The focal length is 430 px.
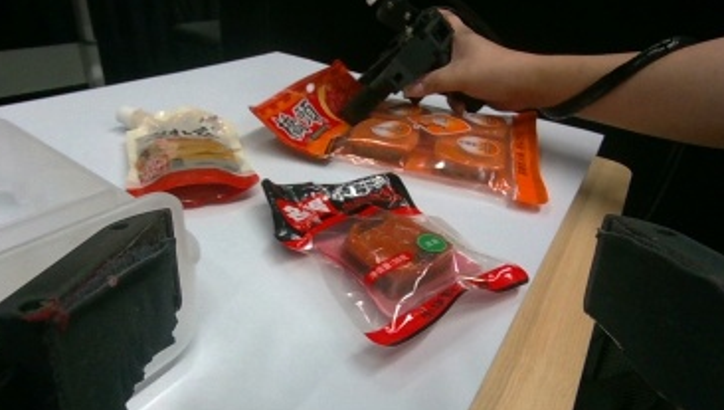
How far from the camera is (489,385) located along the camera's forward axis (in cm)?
21.5

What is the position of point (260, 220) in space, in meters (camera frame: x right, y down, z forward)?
(-0.070, 0.011, 0.290)

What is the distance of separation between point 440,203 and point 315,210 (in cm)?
10.6

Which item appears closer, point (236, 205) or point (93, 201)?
point (93, 201)

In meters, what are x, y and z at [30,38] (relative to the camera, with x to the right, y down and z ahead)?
(-1.331, -0.668, 1.666)

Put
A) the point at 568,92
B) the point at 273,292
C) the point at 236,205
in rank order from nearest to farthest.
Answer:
1. the point at 273,292
2. the point at 236,205
3. the point at 568,92

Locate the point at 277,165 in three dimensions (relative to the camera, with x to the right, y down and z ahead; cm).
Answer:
(-7.2, -3.4, 36.6)

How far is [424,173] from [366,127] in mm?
75

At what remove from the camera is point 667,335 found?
7.4 cm

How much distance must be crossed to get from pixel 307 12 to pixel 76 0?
33.19 inches

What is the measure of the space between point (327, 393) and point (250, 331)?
5.0 cm

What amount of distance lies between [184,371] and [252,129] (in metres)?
0.289

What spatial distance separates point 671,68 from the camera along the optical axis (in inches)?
14.04

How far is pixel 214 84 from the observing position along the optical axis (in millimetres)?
541

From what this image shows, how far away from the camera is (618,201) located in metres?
0.425

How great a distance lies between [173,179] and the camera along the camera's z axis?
28.7 cm

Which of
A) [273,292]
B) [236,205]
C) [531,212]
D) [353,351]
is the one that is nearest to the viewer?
[353,351]

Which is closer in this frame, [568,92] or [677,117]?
[677,117]

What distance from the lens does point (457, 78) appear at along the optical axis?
0.437m

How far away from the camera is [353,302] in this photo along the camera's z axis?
0.230 metres

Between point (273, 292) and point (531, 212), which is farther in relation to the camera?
point (531, 212)

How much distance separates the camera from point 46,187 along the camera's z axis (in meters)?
0.246

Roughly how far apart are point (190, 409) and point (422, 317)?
11.0 centimetres
